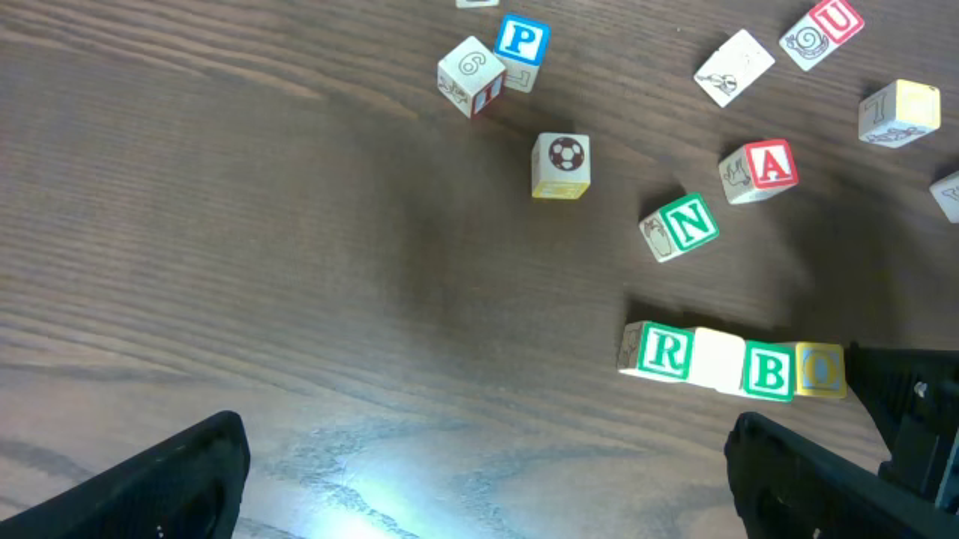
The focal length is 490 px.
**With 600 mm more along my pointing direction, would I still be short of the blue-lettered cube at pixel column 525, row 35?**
no

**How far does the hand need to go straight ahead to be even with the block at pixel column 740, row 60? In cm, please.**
roughly 26.4 cm

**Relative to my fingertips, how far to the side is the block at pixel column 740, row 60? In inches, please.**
6.5 in right

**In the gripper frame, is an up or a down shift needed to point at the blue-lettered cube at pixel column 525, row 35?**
up

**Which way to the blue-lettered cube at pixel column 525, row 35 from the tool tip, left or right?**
right

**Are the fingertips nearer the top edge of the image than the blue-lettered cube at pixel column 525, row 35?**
no

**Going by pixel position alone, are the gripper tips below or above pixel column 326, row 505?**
above

